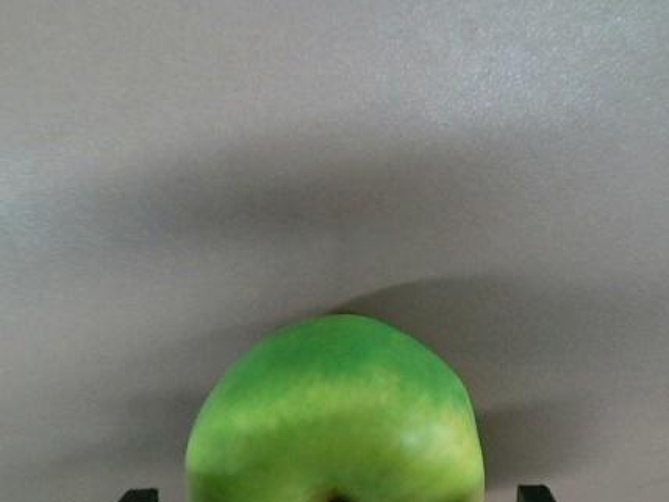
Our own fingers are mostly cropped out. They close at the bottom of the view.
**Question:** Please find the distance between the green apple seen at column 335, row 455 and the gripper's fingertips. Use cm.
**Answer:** 3.0 cm

